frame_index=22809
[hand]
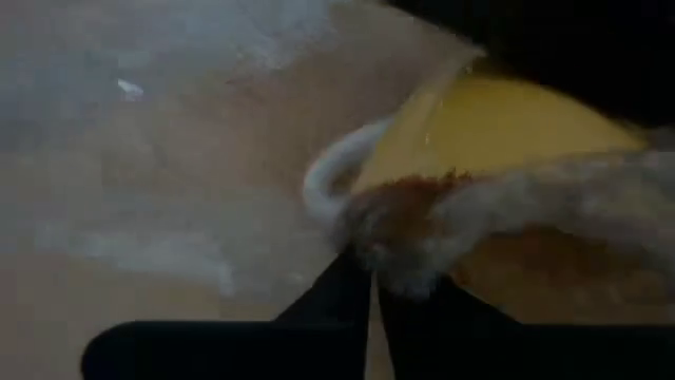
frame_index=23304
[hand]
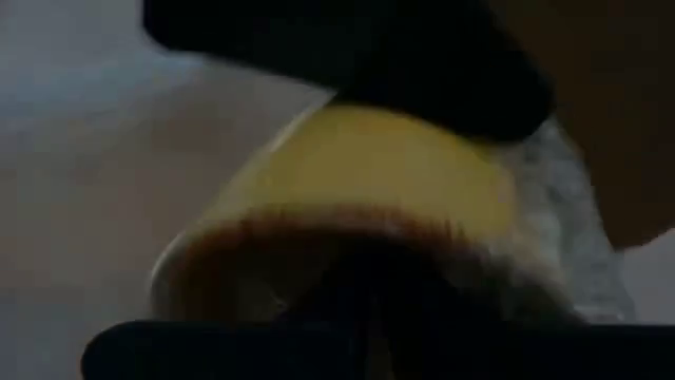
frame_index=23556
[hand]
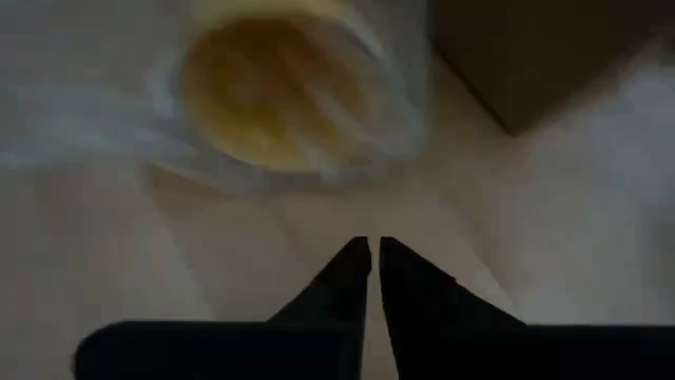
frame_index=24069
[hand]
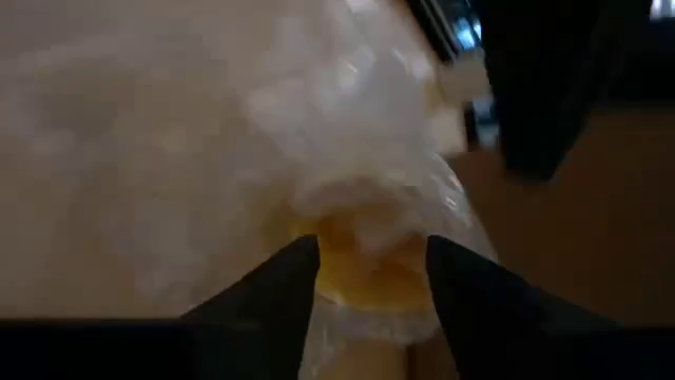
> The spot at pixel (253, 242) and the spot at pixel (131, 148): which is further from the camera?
The spot at pixel (253, 242).
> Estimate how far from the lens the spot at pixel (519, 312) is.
~61 mm.
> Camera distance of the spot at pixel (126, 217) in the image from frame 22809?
~143 mm.
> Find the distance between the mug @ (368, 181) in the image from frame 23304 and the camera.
~64 mm.
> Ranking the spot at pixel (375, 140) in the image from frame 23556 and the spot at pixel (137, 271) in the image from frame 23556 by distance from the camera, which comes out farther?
The spot at pixel (375, 140) in the image from frame 23556.
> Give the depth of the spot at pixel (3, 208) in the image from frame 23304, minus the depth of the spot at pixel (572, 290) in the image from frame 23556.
-30 mm.
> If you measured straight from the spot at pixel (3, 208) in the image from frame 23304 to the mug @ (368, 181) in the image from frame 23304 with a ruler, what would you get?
~164 mm.
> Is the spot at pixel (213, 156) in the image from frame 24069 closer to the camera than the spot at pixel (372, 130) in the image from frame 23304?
No.
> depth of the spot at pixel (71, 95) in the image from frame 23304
~202 mm.
